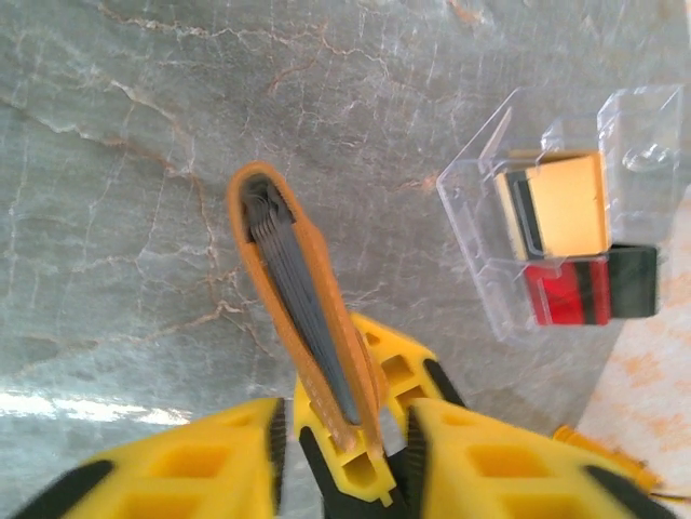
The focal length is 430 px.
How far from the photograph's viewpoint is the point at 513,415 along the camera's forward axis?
0.47 m

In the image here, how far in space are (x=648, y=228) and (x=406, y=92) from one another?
209 millimetres

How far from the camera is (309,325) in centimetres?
10.1

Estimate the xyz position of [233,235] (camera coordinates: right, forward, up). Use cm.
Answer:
(-5.0, 19.8, 1.2)

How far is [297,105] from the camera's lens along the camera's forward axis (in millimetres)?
200

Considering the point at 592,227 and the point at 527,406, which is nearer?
the point at 592,227

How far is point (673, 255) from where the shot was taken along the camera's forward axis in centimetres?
68.5

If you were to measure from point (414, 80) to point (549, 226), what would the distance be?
0.14 meters

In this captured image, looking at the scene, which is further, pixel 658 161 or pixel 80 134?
pixel 658 161

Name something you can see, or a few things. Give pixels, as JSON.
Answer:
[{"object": "clear case", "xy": [563, 216]}, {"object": "credit cards", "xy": [309, 297]}]

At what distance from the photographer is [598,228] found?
28.0 centimetres

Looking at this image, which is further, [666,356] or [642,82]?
[666,356]

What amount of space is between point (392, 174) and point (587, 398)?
1.902 feet

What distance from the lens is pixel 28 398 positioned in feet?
0.53

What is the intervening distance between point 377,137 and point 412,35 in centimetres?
5.8

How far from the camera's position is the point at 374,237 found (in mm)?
256

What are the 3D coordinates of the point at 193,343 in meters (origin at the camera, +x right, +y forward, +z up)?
(-0.069, 0.200, -0.039)

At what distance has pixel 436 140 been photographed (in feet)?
0.87
